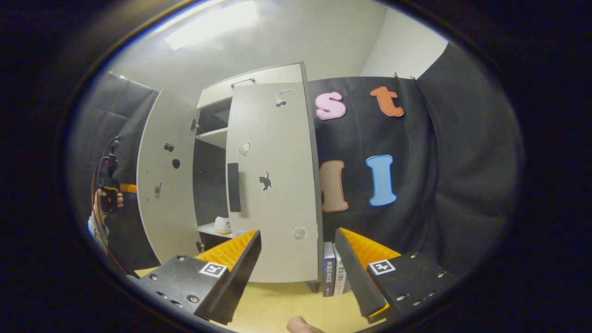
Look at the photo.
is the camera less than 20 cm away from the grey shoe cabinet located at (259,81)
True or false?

false

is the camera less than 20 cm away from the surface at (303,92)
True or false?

false

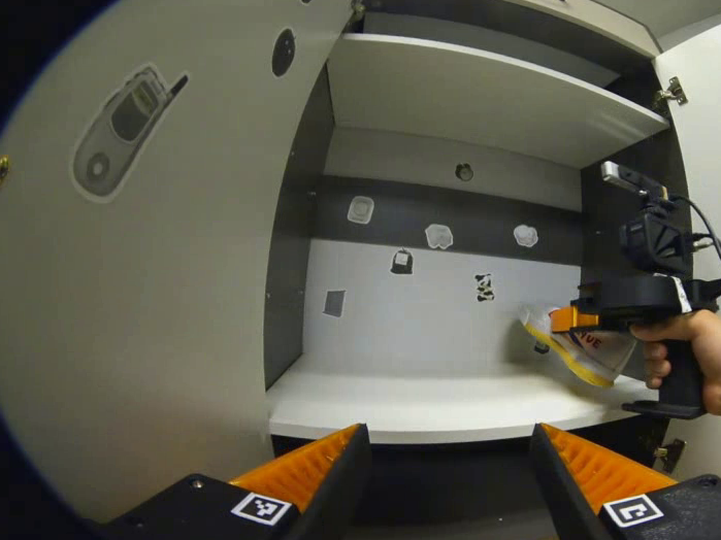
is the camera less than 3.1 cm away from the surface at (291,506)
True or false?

false

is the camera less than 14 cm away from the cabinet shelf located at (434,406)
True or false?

false

